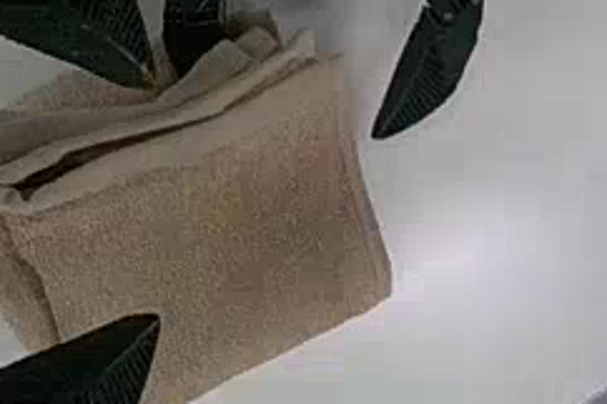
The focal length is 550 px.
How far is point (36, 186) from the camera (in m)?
0.241
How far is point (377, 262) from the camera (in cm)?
33.2
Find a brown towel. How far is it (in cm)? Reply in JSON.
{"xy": [174, 207], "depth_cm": 27.7}
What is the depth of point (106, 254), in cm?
26.9
